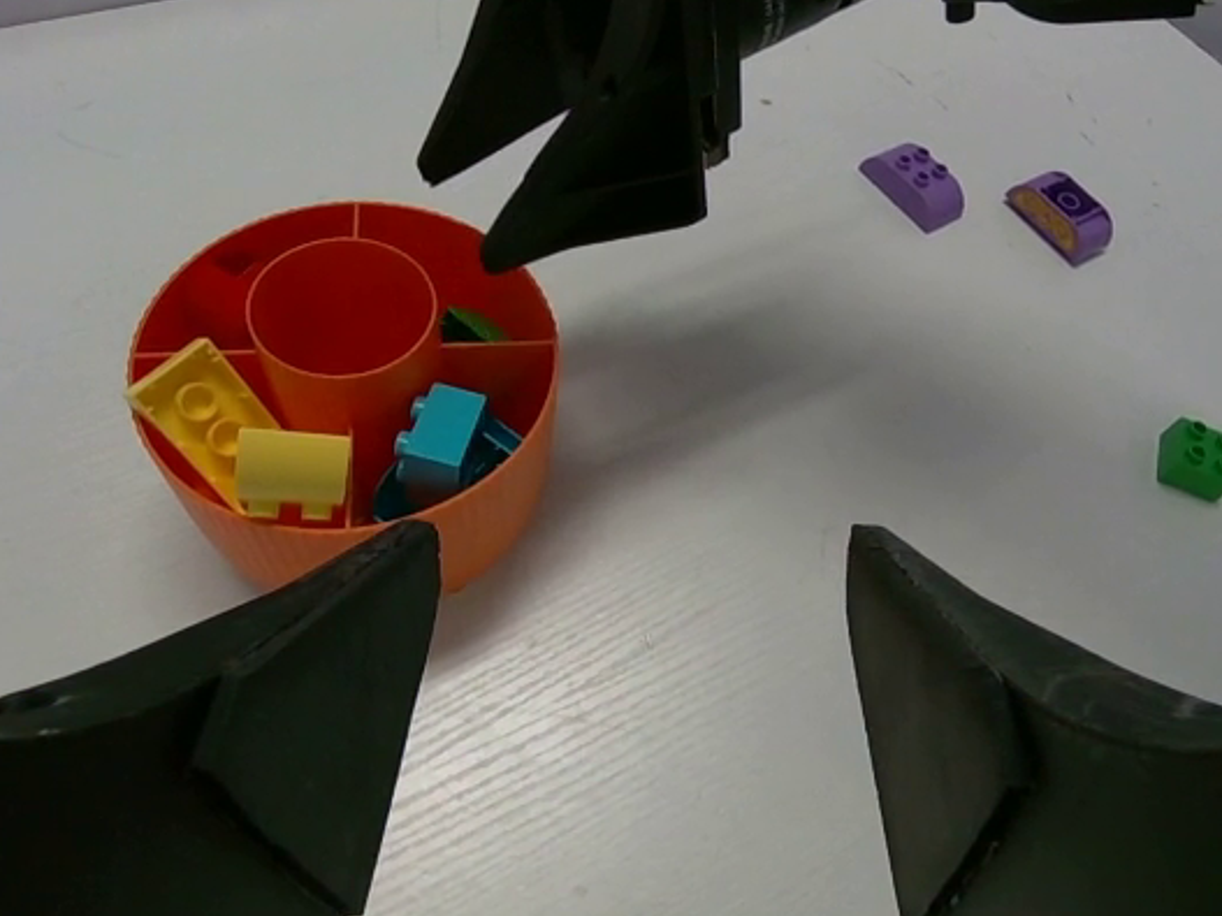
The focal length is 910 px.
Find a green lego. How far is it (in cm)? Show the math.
Position in the image: (1202, 458)
Opposite edges: (1186, 492), (1210, 427)
Span in pixels = √((1210 - 1186)² + (492 - 427)²) = 69 px
Real span ≈ 3.7 cm
Distance = focal length × real span / span in pixels = 910 × 3.7 / 69 = 48.8 cm
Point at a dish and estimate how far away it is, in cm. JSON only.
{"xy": [481, 522], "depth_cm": 33.7}
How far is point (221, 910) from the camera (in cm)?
8.1
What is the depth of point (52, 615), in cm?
35.3
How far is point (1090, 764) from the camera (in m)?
0.06
